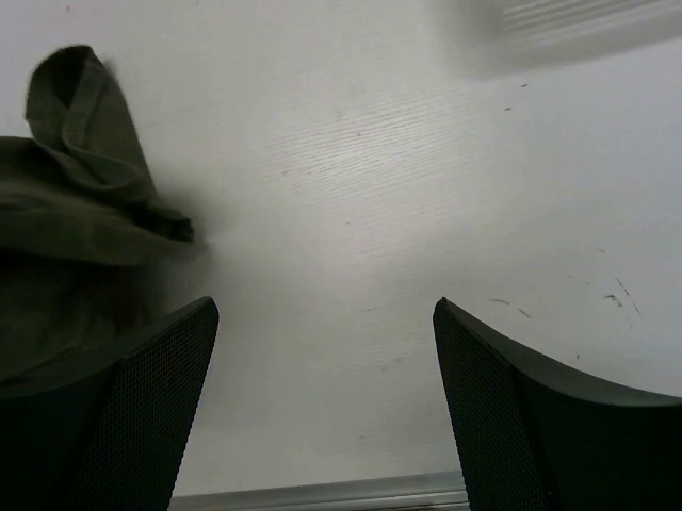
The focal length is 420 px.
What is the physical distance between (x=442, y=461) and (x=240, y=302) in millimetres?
236

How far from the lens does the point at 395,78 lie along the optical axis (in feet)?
1.18

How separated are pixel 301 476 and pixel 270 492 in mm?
39

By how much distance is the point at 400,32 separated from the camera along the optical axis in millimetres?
356

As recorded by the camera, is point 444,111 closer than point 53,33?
Yes

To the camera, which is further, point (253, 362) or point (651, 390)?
point (253, 362)

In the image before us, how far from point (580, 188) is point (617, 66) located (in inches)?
3.83

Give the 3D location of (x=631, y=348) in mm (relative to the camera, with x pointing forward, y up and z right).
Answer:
(330, -69, 232)

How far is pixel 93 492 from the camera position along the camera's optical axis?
78 mm

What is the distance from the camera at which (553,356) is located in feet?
1.13

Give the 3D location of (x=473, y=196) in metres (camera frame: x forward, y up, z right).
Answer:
(0.351, 0.055, 0.111)

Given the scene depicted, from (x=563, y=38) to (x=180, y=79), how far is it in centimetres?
34.3

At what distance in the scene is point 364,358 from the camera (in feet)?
1.25

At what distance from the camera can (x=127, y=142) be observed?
41.2cm

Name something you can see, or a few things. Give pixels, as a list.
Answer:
- shorts (75, 213)

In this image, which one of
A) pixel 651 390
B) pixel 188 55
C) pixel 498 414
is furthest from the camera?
pixel 188 55

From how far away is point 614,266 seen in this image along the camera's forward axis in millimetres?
330

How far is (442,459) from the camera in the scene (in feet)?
1.21
